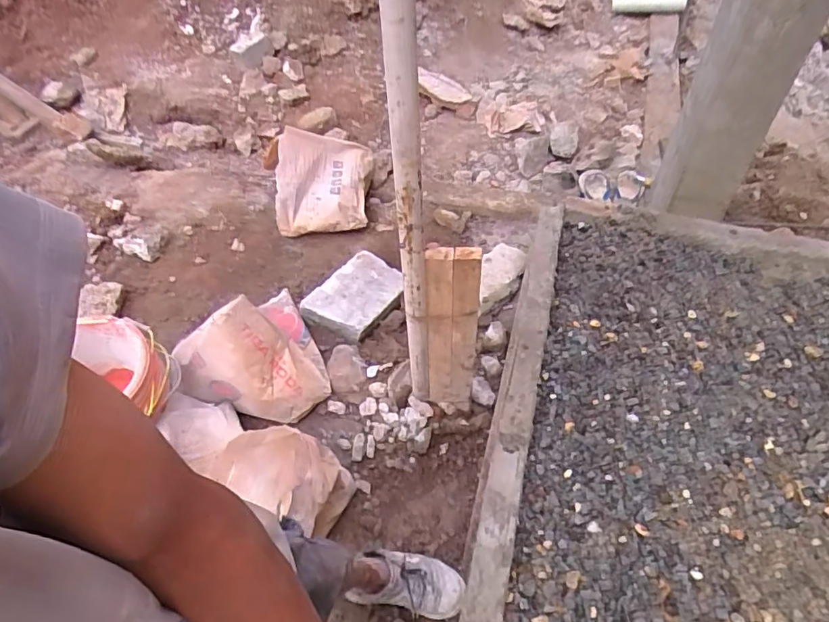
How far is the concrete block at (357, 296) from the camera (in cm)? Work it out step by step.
Endpoints: (308, 323), (377, 256)
True span ≈ 30.3 cm
Apparent span = √((377 − 308)² + (323 − 256)²) = 96 px
Focal length ≈ 540 px
Distance from the camera = focal length × true span ÷ apparent span = 540 × 30.3 ÷ 96 = 170.4 cm
